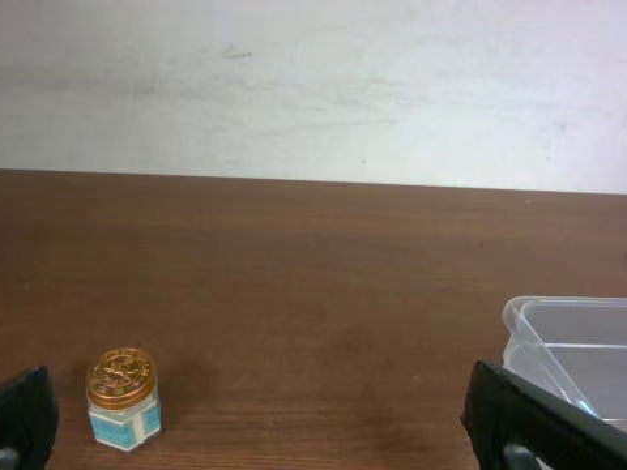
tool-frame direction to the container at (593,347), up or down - down
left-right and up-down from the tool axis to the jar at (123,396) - 8 cm to the left, 11 cm down
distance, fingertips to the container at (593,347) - 26 cm
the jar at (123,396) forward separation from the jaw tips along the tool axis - 10 cm
